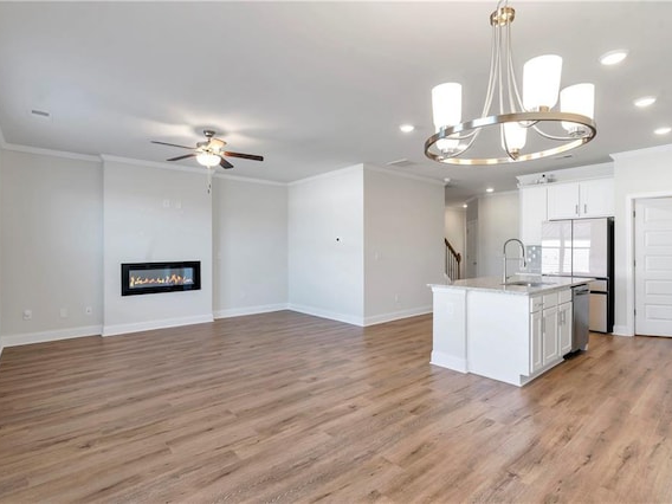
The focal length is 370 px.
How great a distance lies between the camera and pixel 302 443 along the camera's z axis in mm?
2591

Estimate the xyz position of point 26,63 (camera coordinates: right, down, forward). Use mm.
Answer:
(-2368, -1444, 2851)

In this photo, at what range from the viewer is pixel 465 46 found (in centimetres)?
260

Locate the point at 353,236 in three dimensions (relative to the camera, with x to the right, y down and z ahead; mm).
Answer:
(299, -279, 6544)

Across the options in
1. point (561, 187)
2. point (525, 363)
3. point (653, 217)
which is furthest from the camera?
point (561, 187)

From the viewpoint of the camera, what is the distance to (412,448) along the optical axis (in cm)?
250

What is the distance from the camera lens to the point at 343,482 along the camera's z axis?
216cm

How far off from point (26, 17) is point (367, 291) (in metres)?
5.26

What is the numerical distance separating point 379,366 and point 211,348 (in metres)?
2.31

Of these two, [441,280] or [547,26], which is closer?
[547,26]

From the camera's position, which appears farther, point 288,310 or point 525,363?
point 288,310

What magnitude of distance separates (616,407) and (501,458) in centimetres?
146

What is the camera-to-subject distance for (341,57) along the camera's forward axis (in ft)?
9.05

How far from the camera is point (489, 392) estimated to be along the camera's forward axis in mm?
3475

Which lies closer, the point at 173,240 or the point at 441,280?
the point at 173,240

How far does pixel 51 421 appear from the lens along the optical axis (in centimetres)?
294

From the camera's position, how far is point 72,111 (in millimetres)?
3883

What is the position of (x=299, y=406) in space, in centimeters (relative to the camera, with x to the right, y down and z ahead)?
(-31, 132, 319)

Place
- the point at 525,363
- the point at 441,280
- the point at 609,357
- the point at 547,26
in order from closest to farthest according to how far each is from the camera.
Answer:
the point at 547,26 → the point at 525,363 → the point at 609,357 → the point at 441,280

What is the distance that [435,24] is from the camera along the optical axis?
2.35 meters

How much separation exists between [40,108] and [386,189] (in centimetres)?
490

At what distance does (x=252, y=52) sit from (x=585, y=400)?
392cm

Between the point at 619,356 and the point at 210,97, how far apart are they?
5.42m
